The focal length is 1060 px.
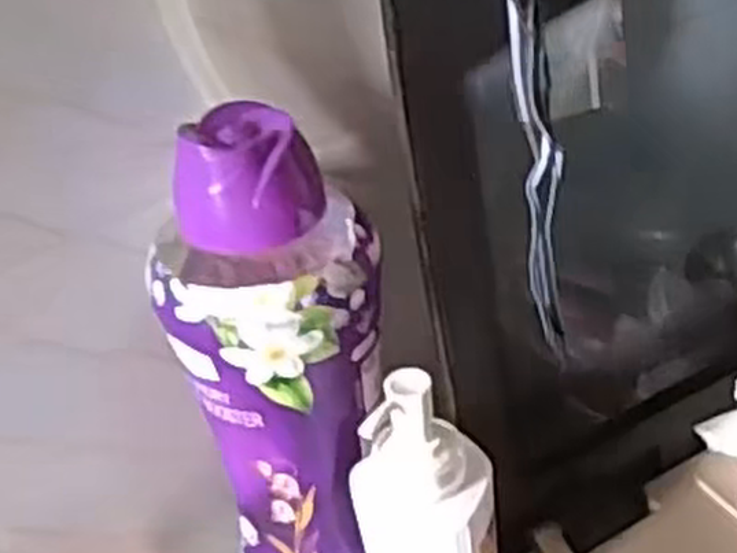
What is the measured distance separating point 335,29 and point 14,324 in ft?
0.71

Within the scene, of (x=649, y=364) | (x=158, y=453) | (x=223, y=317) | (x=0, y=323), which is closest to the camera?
(x=223, y=317)

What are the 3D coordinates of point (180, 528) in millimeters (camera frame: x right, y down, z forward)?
(-116, 161, 693)

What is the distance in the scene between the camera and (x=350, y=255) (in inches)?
20.07

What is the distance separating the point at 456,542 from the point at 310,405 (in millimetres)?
99

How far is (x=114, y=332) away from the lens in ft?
1.98

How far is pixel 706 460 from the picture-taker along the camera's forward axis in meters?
0.69

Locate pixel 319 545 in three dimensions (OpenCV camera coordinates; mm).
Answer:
(-26, 150, 596)

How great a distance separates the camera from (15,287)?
0.55 metres

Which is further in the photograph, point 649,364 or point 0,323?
point 649,364

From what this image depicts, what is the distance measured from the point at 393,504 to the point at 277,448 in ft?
0.23

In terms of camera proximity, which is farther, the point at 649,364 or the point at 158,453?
the point at 649,364

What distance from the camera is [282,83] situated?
22.41 inches

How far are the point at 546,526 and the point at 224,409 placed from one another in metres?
0.23

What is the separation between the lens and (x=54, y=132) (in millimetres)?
560

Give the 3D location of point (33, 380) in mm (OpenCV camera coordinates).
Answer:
(-168, 54, 572)

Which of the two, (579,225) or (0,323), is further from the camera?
(579,225)

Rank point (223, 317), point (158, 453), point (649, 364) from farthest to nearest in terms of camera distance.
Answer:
point (649, 364) > point (158, 453) > point (223, 317)

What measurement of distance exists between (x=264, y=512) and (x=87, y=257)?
0.539 feet

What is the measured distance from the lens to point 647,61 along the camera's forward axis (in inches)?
26.78

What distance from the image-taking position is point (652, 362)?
2.445 feet

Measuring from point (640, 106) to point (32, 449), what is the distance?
42.4 cm

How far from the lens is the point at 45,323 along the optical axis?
22.30 inches
